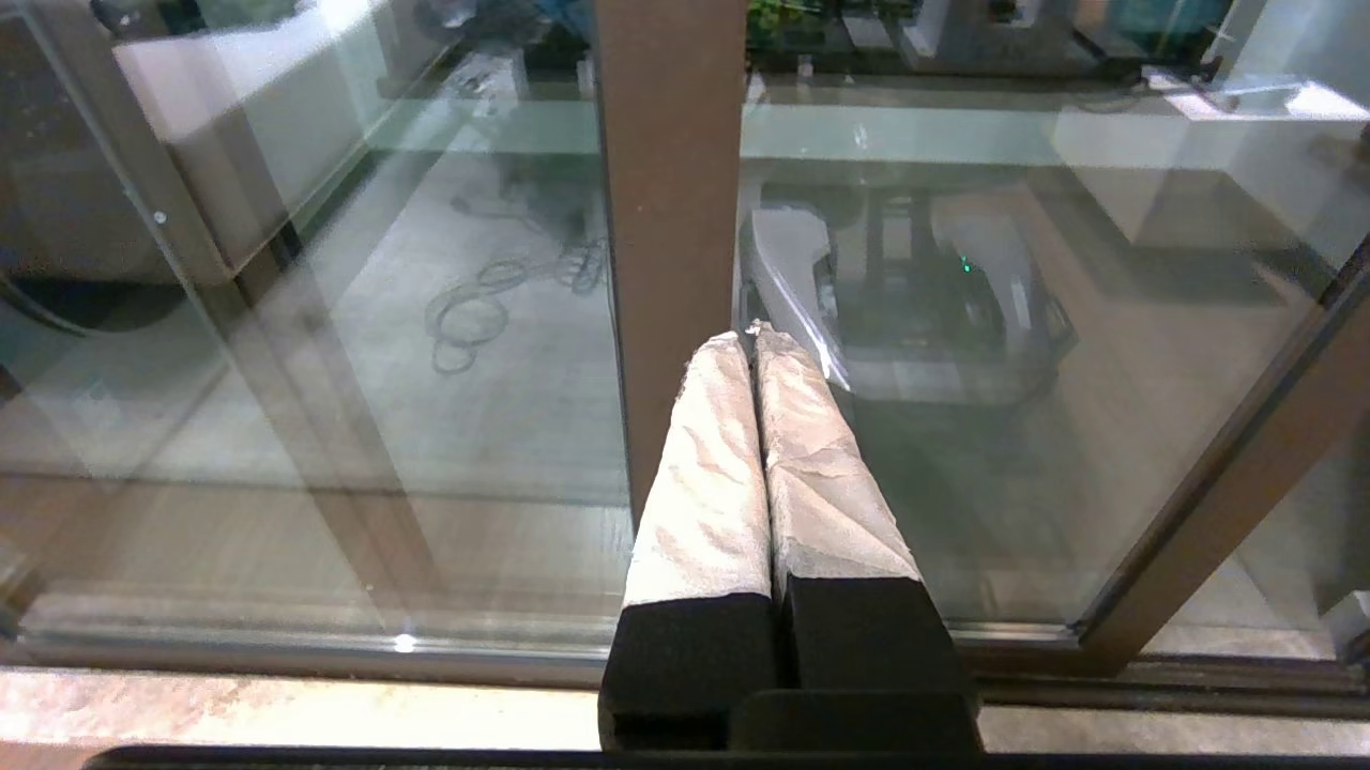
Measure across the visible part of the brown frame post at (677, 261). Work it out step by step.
Actual size ≈ 8.0 cm
Edge pixels: (611, 261), (732, 261)
Apparent size = 732 − 611 = 121 px
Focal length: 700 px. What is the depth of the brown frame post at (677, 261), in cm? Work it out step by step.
Depth = focal length × actual size ÷ apparent size = 700 × 8.0 ÷ 121 = 46.3 cm
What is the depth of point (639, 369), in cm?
53.3
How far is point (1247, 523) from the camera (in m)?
0.758
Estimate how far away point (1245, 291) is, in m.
0.556
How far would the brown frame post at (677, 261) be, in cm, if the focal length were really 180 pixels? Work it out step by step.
Depth = focal length × actual size ÷ apparent size = 180 × 8.0 ÷ 121 = 11.9 cm
